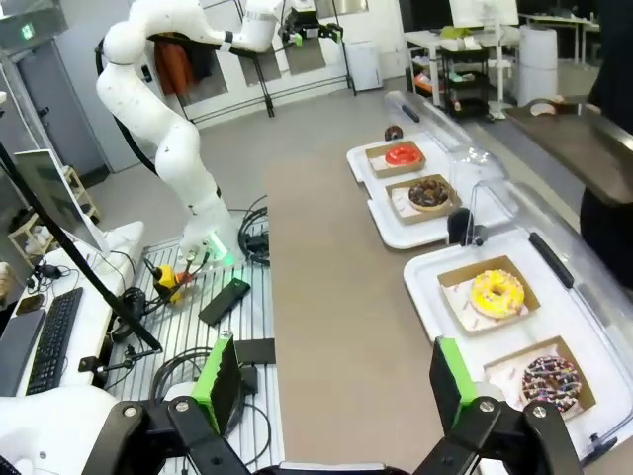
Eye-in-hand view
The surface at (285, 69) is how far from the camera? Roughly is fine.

3.9 m

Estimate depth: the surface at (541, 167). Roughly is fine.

2.2 m

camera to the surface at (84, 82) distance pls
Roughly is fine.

3.3 m

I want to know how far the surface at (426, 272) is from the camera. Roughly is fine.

0.6 m

